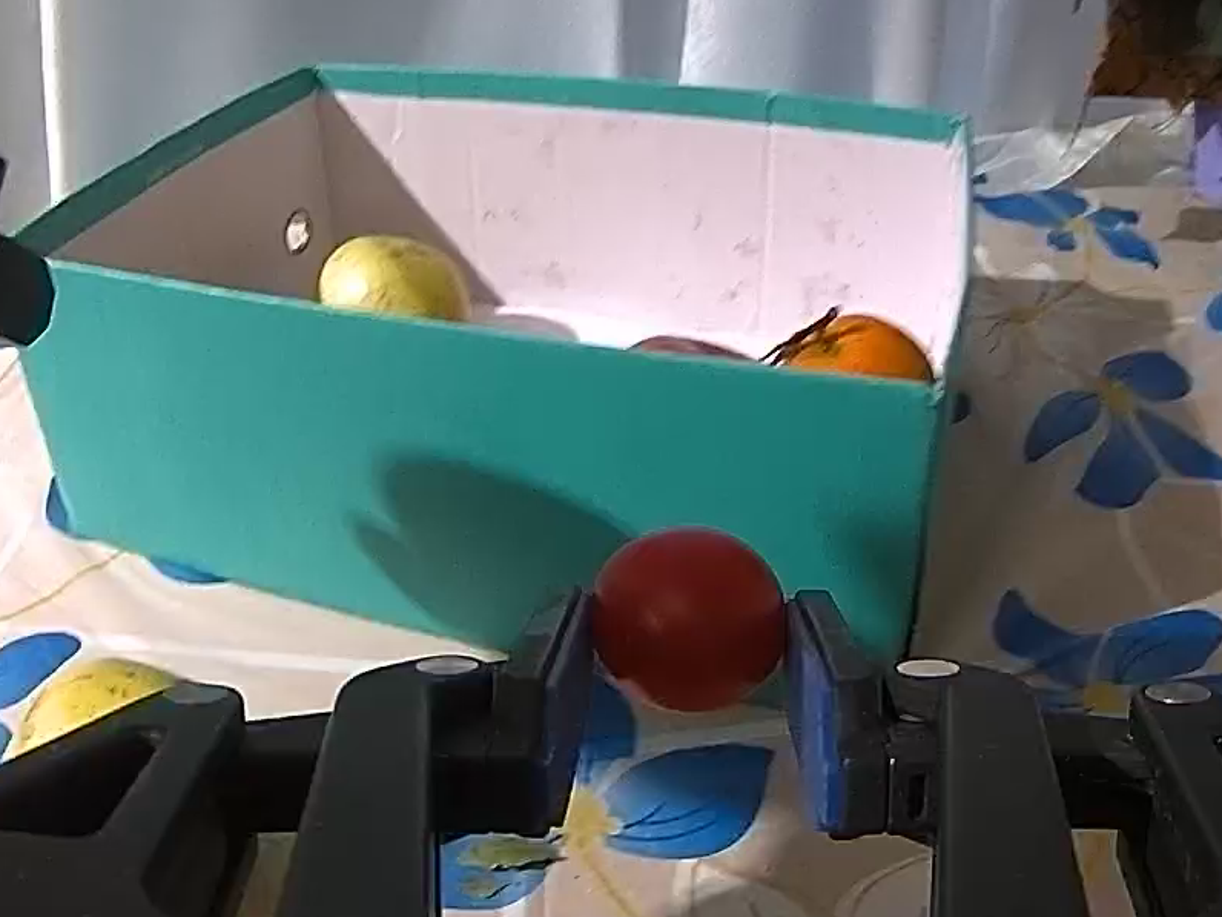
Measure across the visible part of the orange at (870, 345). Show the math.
Actual size ≈ 3.2 cm
Edges: (789, 336), (923, 351)
Size in pixels = √((923 − 789)² + (351 − 336)²) = 135 px
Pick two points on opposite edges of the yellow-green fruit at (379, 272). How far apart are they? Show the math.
Actual size ≈ 5.4 cm
Edges: (325, 265), (462, 284)
Size in pixels = √((462 − 325)² + (284 − 265)²) = 138 px
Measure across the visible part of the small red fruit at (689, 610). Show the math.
Actual size ≈ 2.3 cm
Edges: (689, 527), (689, 710)
Size in pixels = 710 − 527 = 183 px
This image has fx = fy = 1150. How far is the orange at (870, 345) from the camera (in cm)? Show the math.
Distance = focal length × actual size / size in pixels = 1150 × 3.2 / 135 = 27.3 cm
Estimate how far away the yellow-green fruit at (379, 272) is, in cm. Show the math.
Distance = focal length × actual size / size in pixels = 1150 × 5.4 / 138 = 45.0 cm
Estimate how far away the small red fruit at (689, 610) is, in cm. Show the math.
Distance = focal length × actual size / size in pixels = 1150 × 2.3 / 183 = 14.5 cm
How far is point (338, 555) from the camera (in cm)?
32.5
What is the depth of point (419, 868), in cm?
6.5
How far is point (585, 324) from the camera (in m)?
0.498
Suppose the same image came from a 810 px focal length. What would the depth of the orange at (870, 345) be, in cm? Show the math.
Distance = focal length × actual size / size in pixels = 810 × 3.2 / 135 = 19.2 cm
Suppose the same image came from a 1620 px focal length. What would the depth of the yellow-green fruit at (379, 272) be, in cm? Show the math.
Distance = focal length × actual size / size in pixels = 1620 × 5.4 / 138 = 63.4 cm
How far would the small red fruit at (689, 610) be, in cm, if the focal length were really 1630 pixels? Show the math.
Distance = focal length × actual size / size in pixels = 1630 × 2.3 / 183 = 20.5 cm
